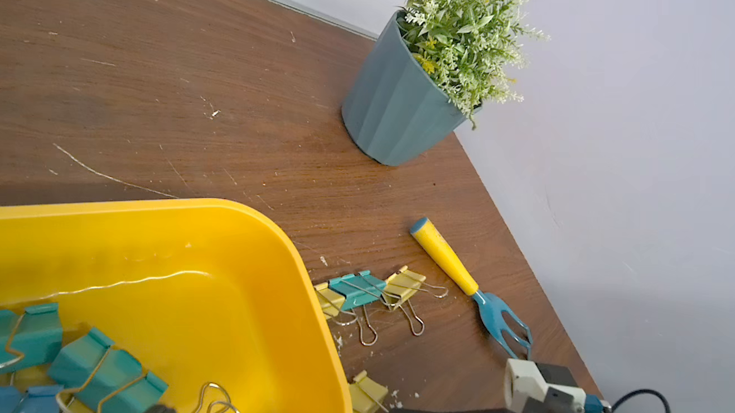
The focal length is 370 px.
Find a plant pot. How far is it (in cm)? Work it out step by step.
Location: (401, 116)
Endpoints: (366, 57), (422, 151)
Span in the image = √((422 - 366)² + (151 - 57)²) = 109 px
Real span ≈ 11.6 cm
Distance from the camera = focal length × real span / span in the image = 370 × 11.6 / 109 = 39.4 cm
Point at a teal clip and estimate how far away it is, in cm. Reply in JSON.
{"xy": [3, 341], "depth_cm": 17.7}
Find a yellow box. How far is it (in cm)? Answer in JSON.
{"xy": [185, 274], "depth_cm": 25.3}
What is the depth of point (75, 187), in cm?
24.2
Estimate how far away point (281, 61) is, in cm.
44.5
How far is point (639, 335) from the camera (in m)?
0.528
